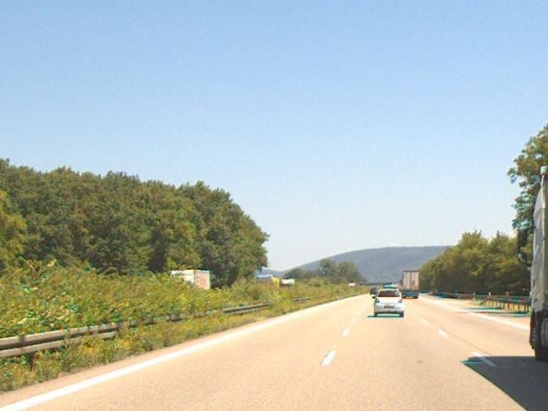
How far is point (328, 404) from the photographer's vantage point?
17.9m

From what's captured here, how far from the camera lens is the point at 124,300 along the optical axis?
106 ft

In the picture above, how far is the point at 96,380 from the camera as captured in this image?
73.7 ft

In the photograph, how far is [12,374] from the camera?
68.4ft

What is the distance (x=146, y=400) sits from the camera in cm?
1869

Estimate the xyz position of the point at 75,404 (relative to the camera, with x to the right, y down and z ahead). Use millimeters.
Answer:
(-2649, 2555, 18174)

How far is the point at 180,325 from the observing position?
135 ft

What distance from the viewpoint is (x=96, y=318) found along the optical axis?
28.9 meters

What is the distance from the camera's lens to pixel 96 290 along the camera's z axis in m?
30.2

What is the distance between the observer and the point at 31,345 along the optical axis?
2399 cm
